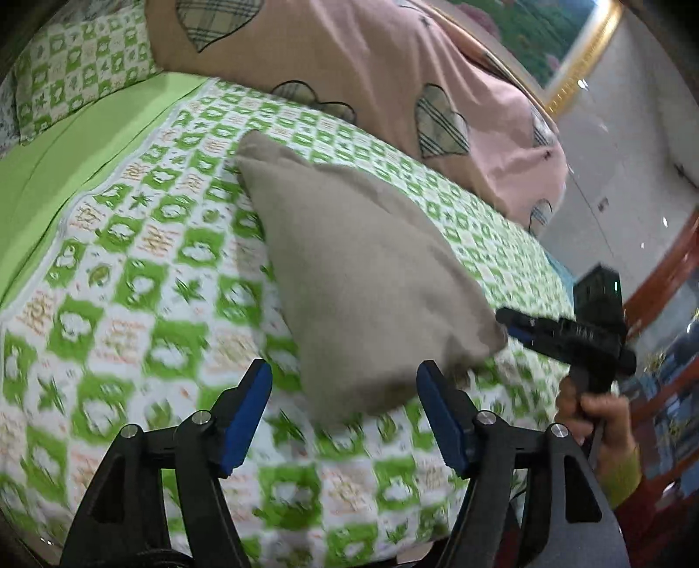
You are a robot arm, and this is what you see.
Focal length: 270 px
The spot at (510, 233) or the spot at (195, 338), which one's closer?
The spot at (195, 338)
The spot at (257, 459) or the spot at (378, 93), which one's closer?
The spot at (257, 459)
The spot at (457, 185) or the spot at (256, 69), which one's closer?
The spot at (256, 69)
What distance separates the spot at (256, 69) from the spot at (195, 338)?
~56.7 cm
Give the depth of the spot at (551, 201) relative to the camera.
~80.9 cm
